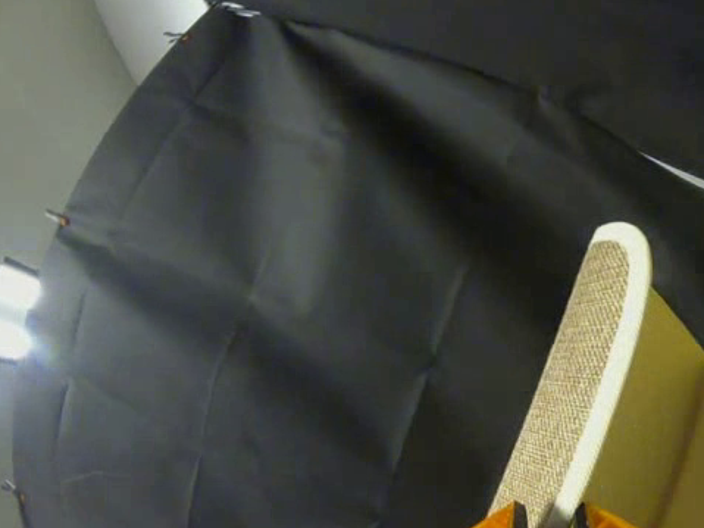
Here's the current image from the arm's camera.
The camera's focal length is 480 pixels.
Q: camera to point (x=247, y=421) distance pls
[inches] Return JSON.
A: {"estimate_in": 35.7}
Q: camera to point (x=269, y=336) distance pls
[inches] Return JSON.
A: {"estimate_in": 37.5}
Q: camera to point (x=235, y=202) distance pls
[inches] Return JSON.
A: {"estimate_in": 42.0}
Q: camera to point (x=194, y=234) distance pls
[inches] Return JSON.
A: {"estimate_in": 41.8}
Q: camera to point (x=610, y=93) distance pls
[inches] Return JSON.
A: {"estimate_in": 34.3}
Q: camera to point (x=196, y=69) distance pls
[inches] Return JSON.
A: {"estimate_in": 49.3}
